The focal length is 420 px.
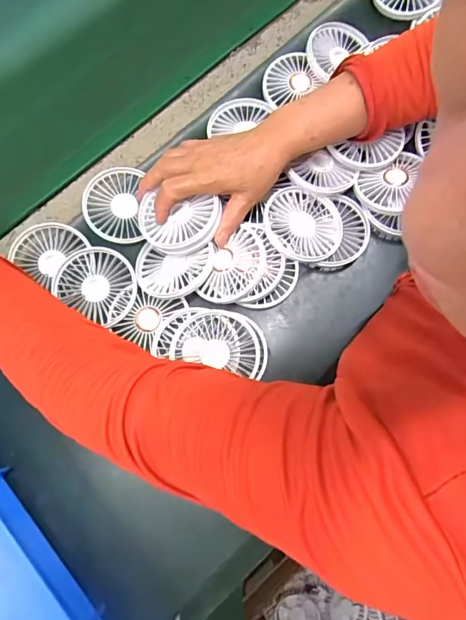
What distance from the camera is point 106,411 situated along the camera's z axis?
0.919 feet

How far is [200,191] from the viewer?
0.42 metres

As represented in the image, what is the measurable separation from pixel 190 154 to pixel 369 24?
0.963 ft

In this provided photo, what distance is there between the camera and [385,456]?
0.16 metres

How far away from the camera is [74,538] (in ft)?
1.41

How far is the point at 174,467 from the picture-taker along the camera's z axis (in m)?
0.24

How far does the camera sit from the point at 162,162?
0.44 meters

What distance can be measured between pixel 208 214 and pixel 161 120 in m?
0.15

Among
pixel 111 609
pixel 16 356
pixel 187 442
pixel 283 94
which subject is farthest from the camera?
pixel 283 94

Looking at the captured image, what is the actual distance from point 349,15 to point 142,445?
539 millimetres

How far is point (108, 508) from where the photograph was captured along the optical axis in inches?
17.72

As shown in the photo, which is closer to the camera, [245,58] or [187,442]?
[187,442]

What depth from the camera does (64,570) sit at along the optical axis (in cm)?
40.5

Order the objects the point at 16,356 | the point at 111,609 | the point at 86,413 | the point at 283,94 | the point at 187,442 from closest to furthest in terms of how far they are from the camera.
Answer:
1. the point at 187,442
2. the point at 86,413
3. the point at 16,356
4. the point at 111,609
5. the point at 283,94

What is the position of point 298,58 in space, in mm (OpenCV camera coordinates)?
(80, -308, 508)

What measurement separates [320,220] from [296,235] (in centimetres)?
3.9

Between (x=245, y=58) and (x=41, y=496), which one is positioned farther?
(x=245, y=58)

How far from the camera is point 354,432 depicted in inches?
6.83

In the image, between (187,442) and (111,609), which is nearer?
(187,442)

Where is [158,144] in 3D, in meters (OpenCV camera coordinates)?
(-0.088, -0.196, 0.495)

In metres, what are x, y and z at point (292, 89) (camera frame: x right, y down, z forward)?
(0.070, -0.262, 0.494)

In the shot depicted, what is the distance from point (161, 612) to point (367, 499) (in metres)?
0.35

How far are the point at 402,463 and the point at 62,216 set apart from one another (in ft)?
1.45
